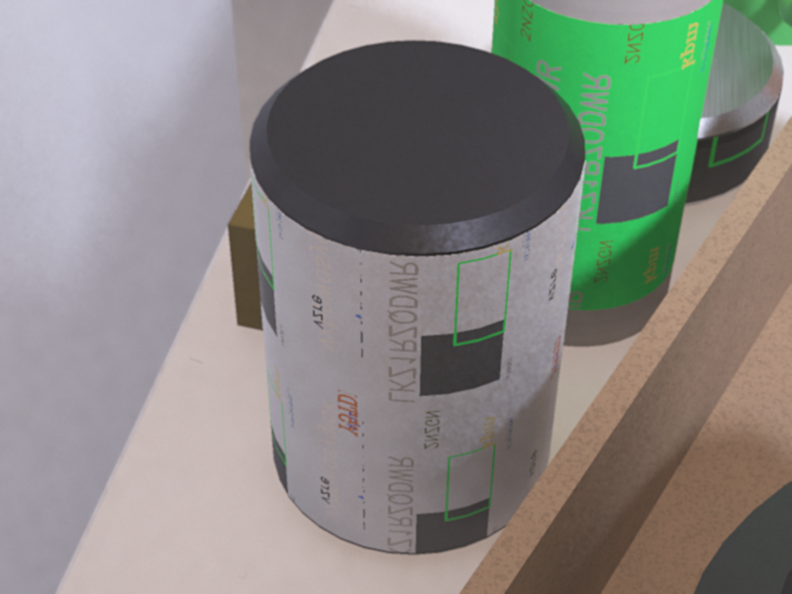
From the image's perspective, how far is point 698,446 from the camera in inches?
15.65

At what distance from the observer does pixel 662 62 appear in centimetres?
36.2

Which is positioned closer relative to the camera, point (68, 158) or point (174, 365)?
point (174, 365)

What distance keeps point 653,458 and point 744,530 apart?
6.8 cm

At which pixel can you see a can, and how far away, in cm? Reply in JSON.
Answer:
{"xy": [414, 287], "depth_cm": 30.6}

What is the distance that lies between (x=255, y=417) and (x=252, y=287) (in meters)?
0.038

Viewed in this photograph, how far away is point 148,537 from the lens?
378 millimetres

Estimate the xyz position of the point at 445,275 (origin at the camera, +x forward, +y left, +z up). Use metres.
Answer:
(0.304, -0.010, 0.004)

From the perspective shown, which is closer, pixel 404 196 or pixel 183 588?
pixel 404 196

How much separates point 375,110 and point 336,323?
0.158 ft

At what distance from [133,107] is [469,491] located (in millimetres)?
642

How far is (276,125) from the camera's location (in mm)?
323

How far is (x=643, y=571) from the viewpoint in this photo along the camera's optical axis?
0.368 m

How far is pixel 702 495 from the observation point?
38.6 cm

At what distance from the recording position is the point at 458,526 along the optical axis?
0.365m

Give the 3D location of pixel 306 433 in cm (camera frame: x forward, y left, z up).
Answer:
(35.4, 2.1, -3.3)

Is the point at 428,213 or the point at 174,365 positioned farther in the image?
the point at 174,365

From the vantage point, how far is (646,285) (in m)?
0.419
